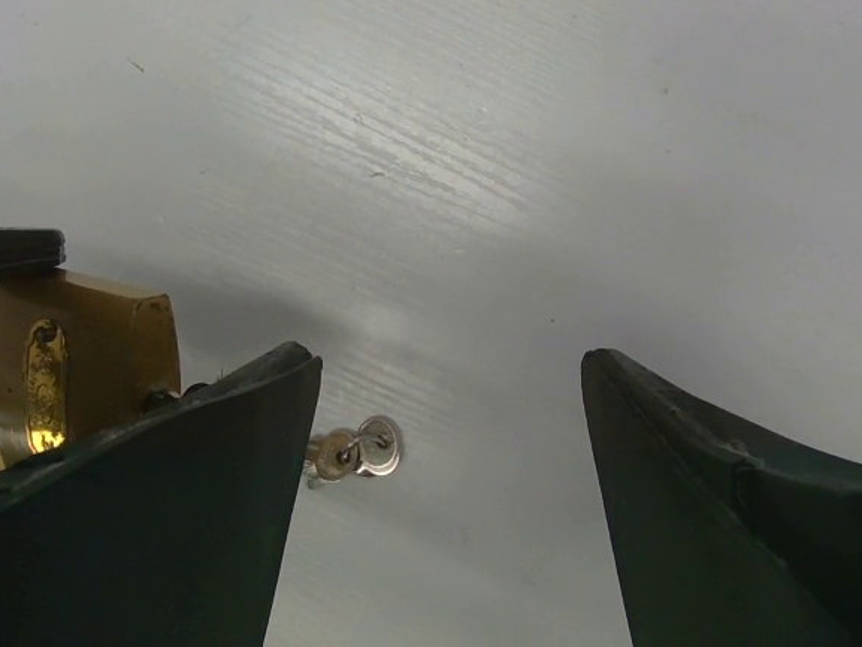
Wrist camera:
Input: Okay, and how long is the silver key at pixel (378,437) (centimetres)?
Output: around 2.4 centimetres
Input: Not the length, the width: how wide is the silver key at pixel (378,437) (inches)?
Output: around 0.7 inches
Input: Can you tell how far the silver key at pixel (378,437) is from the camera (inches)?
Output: around 9.4 inches
